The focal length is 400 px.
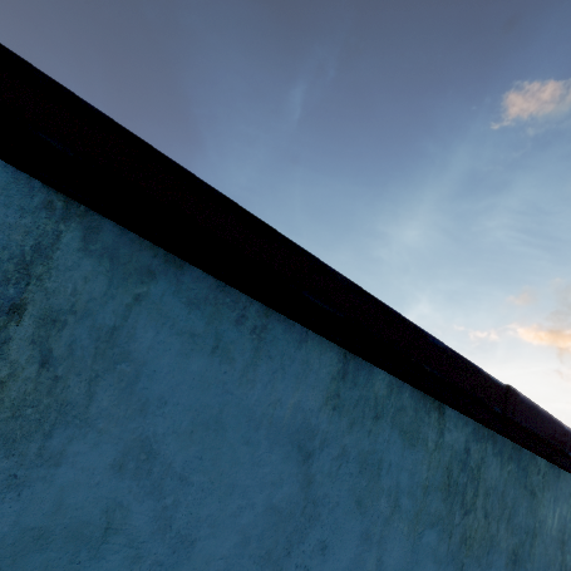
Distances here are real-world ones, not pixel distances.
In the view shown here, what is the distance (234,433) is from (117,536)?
1.63 feet

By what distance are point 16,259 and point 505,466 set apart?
2.81 meters

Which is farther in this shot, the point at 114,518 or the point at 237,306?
the point at 237,306

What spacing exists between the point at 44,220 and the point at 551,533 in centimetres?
356

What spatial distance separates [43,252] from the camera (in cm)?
117

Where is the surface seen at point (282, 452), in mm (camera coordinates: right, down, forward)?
(-12, 679, 1566)

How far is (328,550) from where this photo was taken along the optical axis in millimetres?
1636

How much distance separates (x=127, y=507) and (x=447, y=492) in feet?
5.64

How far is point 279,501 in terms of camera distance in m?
1.53

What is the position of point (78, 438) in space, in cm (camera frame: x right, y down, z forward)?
(-63, 47, 115)

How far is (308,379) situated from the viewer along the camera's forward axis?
168cm

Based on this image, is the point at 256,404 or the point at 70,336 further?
the point at 256,404

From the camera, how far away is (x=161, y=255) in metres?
1.38

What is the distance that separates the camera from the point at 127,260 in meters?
1.31

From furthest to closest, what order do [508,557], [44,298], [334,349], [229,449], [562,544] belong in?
[562,544] → [508,557] → [334,349] → [229,449] → [44,298]

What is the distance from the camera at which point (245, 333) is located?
1.53 metres

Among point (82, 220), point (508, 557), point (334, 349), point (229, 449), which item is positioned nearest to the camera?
point (82, 220)

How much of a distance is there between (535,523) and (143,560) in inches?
104

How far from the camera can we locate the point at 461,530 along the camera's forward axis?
2169mm

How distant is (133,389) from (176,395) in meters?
0.15

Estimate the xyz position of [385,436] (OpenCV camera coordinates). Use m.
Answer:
(0.48, 0.74, 1.91)

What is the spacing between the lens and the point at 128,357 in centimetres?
127

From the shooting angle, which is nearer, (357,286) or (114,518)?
(114,518)
